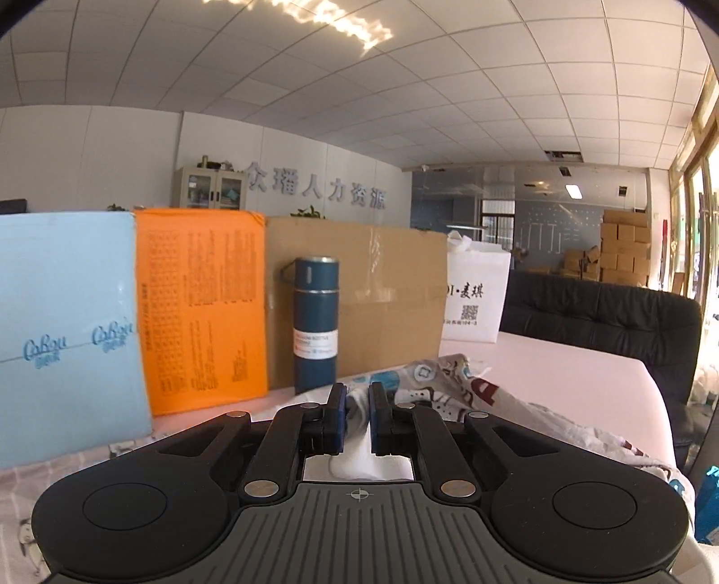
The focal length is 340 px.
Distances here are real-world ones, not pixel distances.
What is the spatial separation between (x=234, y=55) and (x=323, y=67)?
2.711 ft

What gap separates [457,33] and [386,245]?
2.325m

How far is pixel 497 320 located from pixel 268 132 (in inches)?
170.44

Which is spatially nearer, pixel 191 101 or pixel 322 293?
pixel 322 293

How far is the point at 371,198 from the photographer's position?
18.470 ft

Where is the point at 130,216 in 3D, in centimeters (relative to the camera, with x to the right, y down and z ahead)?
(-26.0, -10.5, 30.3)

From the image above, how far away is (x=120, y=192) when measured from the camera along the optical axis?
289.6cm

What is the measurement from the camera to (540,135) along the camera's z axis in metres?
3.409

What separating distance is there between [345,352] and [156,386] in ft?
1.090

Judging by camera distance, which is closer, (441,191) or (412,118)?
(412,118)

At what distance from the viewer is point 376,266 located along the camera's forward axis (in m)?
0.615

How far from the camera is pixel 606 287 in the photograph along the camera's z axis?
4.619 ft

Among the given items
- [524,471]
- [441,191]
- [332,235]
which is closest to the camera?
[524,471]

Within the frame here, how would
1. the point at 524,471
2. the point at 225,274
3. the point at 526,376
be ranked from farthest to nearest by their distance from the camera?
the point at 526,376 → the point at 225,274 → the point at 524,471

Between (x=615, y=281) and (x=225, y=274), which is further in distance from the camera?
(x=615, y=281)

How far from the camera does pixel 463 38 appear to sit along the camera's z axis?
1.824 m

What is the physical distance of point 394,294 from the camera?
0.651 m

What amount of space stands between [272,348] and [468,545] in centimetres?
49.5

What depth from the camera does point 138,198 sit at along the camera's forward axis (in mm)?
3076

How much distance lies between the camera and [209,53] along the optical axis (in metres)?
2.014

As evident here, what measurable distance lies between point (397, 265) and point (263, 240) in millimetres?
275

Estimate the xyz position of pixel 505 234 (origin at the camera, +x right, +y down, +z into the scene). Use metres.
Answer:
(2.748, -1.432, 5.894)

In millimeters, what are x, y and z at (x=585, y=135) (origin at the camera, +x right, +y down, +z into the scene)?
(2728, -2118, 3008)
